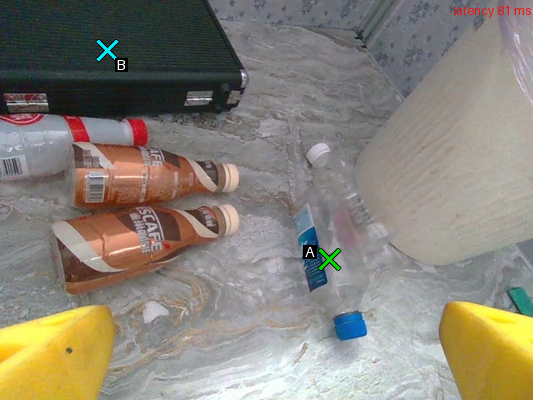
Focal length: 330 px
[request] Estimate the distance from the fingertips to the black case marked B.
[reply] 34.9 centimeters
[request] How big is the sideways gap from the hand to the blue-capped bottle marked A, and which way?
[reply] right by 5.7 centimeters
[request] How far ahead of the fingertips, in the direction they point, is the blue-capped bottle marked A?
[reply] 20.9 centimeters
